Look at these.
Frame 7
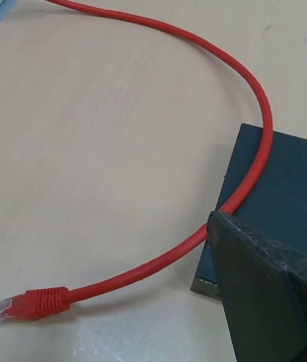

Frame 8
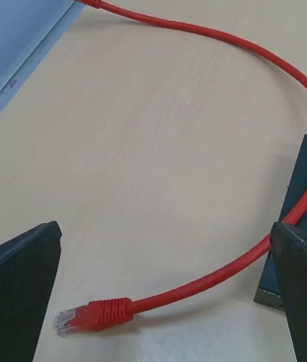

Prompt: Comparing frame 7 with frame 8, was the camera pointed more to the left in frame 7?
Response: No.

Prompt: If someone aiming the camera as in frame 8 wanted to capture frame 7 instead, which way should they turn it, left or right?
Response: Right.

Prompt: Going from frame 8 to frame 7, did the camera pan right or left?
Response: Right.

